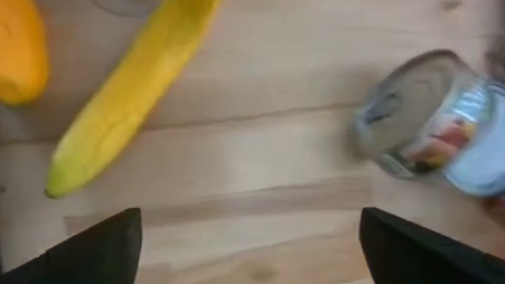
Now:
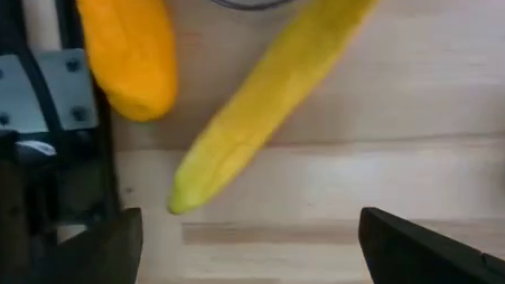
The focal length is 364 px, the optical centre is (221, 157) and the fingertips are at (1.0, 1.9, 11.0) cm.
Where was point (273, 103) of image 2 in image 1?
[146, 81]
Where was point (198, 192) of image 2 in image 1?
[78, 173]
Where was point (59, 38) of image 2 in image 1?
out of view
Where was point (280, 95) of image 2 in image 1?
[152, 73]
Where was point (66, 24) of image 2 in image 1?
out of view
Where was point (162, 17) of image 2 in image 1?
[29, 1]
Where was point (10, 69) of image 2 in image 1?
out of view
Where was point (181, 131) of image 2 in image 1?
[55, 122]
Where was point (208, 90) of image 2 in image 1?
[82, 79]
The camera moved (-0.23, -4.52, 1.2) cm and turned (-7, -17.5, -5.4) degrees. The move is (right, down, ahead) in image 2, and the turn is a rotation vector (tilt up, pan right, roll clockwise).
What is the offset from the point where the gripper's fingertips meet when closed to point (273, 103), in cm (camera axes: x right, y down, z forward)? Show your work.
In image 1: (146, 81)
Lens distortion: small
Without the rotation = (146, 81) rotated by (7, 17.5, 5.4) degrees = (267, 33)
Disparity in y = 33 − 103 = -70 px
Pixels from centre = 33 − 157 = -124 px
Depth = (focal length × move down − pixels from centre × move ahead) / disparity = (364 × (-4.52) − (-124) × 1.2) / (-70) = (-1645.28 − (-148.8)) / (-70) = -1496.48 / (-70) = 21.4 cm
Right of the camera = (x − centre x) × depth / focal length = (273 − 221) × 21.4 / 364 = 3.1 cm
Down from the camera = (y − centre y) × depth / focal length = (103 − 157) × 21.4 / 364 = -3.2 cm
Offset = (right, down, depth) − fingertips = (3.1, -3.2, 21.4) − (1.0, 1.9, 11.0) = (2.1, -5.1, 10.4) cm
Between the fingers? no
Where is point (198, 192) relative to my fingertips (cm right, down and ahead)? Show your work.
In image 1: (78, 173)
Lens distortion: small
Without the rotation = (78, 173) rotated by (7, 17.5, 5.4) degrees = (197, 121)
Disparity in y = 121 − 192 = -71 px
Pixels from centre = 121 − 157 = -36 px
Depth = (focal length × move down − pixels from centre × move ahead) / disparity = (364 × (-4.52) − (-36) × 1.2) / (-71) = (-1645.28 − (-43.2)) / (-71) = -1602.08 / (-71) = 22.6 cm
Right of the camera = (x − centre x) × depth / focal length = (198 − 221) × 22.6 / 364 = -1.4 cm
Down from the camera = (y − centre y) × depth / focal length = (192 − 157) × 22.6 / 364 = 2.2 cm
Offset = (right, down, depth) − fingertips = (-1.4, 2.2, 22.6) − (1.0, 1.9, 11.0) = (-2.4, 0.3, 11.6) cm
Between the fingers? no
